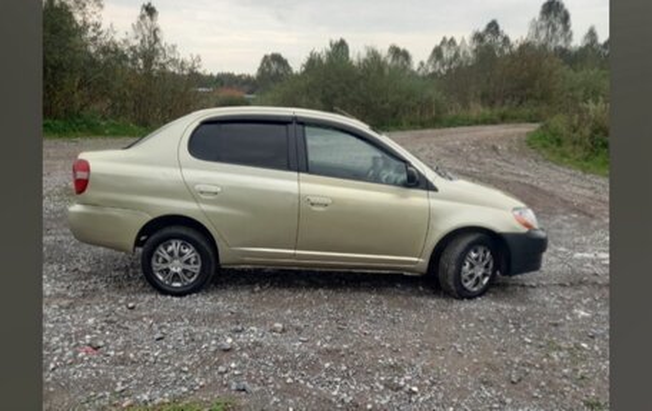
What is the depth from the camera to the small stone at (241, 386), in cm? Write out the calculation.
Edges: (230, 386), (250, 388)
Physical span across the view ≈ 10.5 cm
Apparent span = sqrt((250 - 230)^2 + (388 - 386)^2) = 20 px
Focal length ≈ 520 px
Distance from the camera = focal length * physical span / apparent span = 520 * 10.5 / 20 = 273.0 cm
